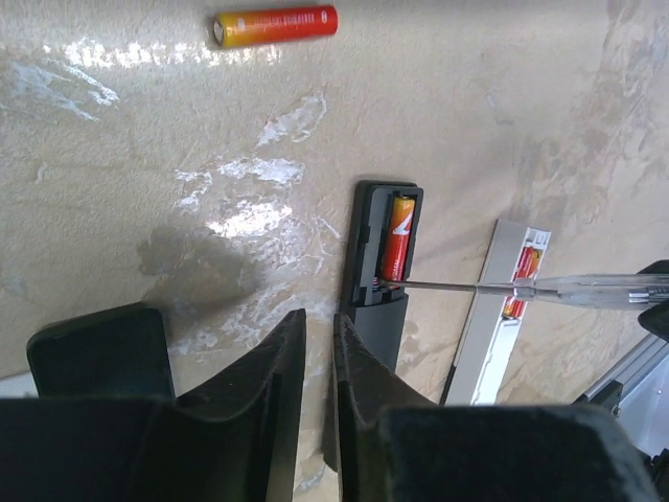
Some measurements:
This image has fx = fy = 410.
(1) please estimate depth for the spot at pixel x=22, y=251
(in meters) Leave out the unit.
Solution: 0.117
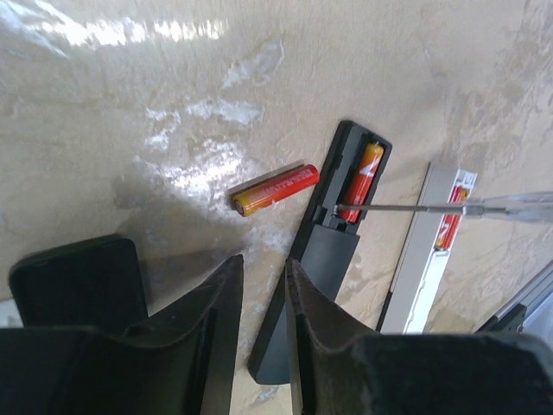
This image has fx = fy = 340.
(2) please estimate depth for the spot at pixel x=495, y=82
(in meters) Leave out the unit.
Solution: 0.255
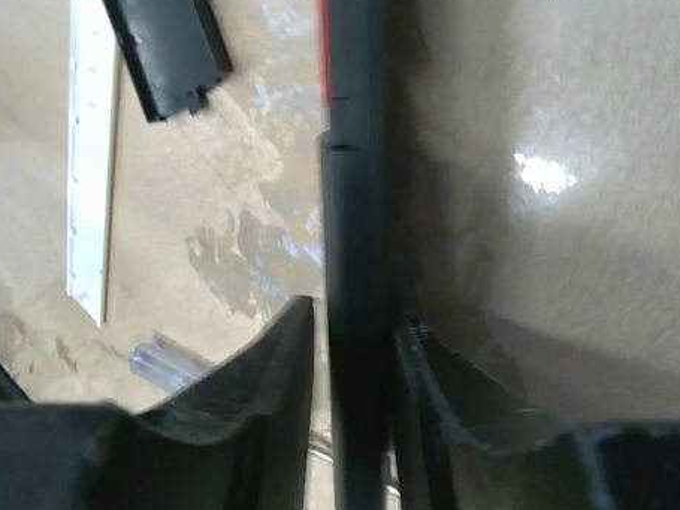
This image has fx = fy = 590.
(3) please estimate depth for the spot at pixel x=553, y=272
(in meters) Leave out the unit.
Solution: 0.121
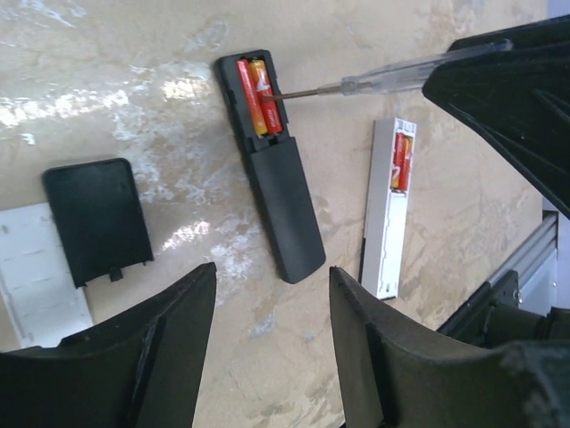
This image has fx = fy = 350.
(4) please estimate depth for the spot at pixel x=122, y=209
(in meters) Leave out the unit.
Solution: 0.173
